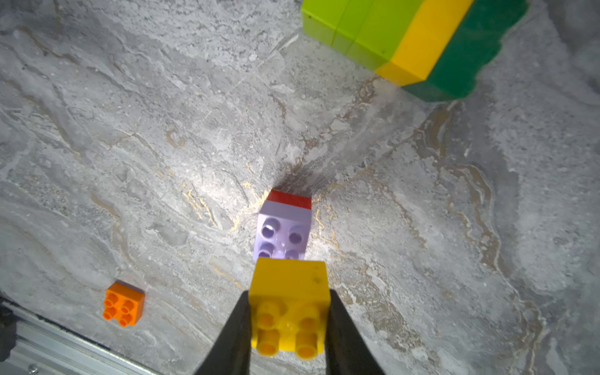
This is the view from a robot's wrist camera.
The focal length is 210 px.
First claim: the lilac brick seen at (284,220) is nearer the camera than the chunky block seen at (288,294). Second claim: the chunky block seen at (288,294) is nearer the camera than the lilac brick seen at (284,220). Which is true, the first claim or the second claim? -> The second claim
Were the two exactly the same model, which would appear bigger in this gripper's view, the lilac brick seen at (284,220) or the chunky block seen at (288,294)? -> The chunky block
